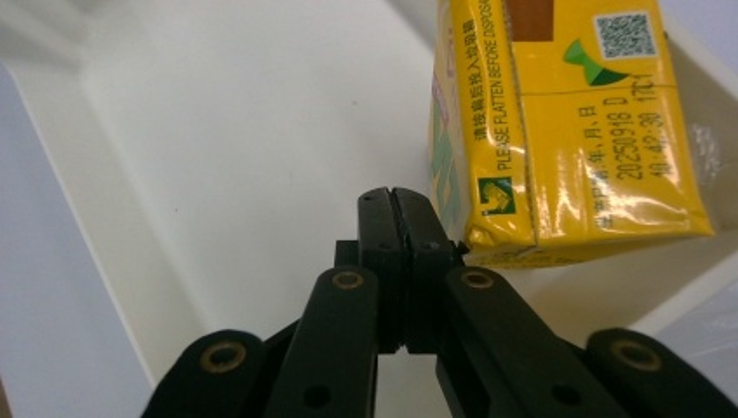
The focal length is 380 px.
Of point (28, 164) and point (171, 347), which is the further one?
point (28, 164)

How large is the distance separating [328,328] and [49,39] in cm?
25.5

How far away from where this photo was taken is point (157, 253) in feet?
0.623

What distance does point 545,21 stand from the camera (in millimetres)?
72

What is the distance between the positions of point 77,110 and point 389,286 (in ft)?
0.738

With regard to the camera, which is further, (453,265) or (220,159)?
(220,159)

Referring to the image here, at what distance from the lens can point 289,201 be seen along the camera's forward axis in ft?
0.618

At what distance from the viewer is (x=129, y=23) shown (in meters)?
0.228

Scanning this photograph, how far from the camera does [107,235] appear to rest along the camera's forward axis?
0.178 m

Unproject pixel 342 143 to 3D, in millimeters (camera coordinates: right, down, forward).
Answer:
(-13, -32, 190)

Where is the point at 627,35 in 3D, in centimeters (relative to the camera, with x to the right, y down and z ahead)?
(4.8, -3.2, 6.9)

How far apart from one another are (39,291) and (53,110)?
0.098m

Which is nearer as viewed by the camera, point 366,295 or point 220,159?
point 366,295

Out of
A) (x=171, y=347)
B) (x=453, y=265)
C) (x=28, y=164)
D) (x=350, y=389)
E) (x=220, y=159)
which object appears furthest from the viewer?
(x=28, y=164)

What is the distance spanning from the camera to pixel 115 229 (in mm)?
183

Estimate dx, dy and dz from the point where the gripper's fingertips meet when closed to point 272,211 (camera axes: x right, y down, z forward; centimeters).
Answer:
(-5.7, -0.5, 7.6)

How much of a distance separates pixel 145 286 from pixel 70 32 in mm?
164

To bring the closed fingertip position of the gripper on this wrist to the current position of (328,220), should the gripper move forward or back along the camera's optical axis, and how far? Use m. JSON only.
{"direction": "forward", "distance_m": 0.071}

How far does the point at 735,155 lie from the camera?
96mm

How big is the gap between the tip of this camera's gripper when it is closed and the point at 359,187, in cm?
7.5

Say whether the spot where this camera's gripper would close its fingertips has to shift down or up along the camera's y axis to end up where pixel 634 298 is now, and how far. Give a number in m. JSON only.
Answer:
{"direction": "down", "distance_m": 0.017}

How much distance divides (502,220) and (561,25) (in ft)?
0.129

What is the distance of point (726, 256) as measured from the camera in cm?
8.5

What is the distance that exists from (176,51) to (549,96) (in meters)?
0.219

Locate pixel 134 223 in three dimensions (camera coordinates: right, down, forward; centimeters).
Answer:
(-11.9, 0.8, 19.1)

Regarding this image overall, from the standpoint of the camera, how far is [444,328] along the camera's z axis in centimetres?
7.5

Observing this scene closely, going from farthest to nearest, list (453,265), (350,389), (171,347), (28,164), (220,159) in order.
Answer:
(28,164), (220,159), (171,347), (453,265), (350,389)
